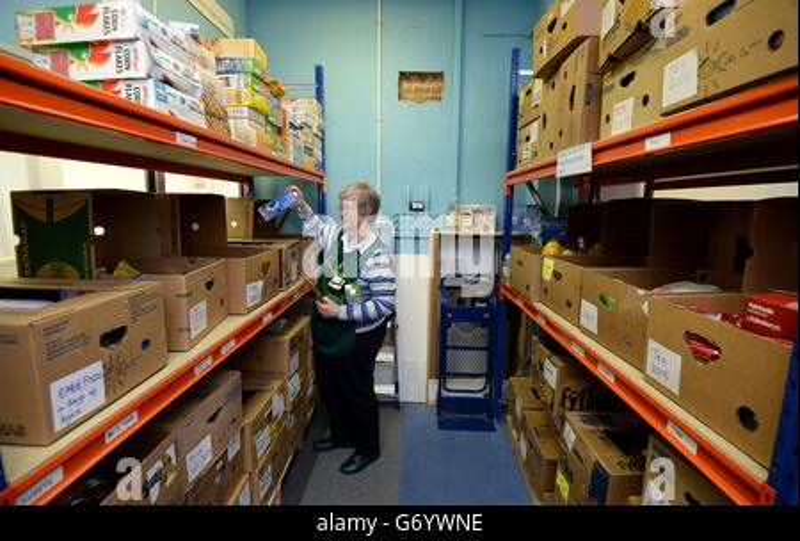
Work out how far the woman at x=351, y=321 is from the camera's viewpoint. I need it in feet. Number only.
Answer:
7.9
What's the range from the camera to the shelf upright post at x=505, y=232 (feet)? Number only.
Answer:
9.5
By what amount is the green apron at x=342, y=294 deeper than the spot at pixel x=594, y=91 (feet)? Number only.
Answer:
2.1
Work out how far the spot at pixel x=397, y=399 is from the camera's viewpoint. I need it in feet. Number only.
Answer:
10.9
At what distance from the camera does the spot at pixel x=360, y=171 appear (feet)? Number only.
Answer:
11.5
